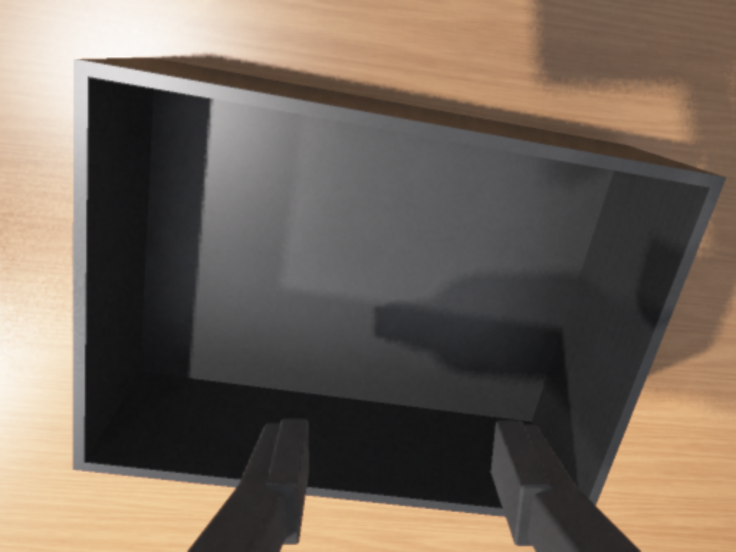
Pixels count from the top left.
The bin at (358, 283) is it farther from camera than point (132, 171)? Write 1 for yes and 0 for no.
1

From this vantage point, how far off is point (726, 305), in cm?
22.0 cm.

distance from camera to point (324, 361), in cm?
21.7 cm.

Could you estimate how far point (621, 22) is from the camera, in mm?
182 mm.

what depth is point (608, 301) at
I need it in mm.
187 mm.

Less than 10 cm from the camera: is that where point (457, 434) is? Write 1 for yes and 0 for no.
0

